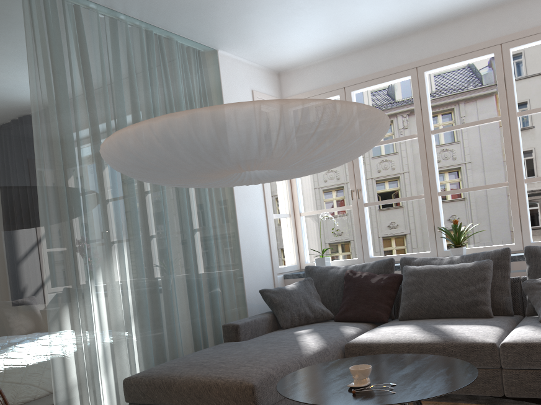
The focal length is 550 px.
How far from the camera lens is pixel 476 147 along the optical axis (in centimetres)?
5744

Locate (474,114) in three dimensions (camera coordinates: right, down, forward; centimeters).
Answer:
(2122, -916, 5756)

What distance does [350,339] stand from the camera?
3626 mm

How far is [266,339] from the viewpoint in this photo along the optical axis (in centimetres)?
374

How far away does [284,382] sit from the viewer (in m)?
2.35

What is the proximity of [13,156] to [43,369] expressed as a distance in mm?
1180

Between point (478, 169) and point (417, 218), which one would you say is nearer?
point (478, 169)

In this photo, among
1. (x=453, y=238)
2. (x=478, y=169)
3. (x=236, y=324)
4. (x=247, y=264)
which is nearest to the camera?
(x=236, y=324)

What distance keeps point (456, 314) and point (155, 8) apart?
2947 millimetres

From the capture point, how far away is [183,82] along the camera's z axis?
171 inches

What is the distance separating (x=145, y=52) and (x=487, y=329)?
298 centimetres

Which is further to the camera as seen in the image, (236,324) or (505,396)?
(236,324)

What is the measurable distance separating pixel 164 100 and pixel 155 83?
0.44 feet

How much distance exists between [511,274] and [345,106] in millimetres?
2462

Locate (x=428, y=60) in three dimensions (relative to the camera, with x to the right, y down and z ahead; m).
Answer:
(1.34, -1.20, 4.74)

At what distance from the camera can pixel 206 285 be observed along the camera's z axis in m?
4.22

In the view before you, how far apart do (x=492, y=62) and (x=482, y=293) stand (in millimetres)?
58552

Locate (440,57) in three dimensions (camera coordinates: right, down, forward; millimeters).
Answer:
(1422, -1212, 4680)

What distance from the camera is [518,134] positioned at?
14.2 ft

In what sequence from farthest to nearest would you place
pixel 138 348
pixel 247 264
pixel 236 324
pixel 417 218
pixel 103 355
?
1. pixel 417 218
2. pixel 247 264
3. pixel 236 324
4. pixel 138 348
5. pixel 103 355

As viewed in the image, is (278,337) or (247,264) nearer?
(278,337)

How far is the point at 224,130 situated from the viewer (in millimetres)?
2233

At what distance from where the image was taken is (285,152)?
242 centimetres
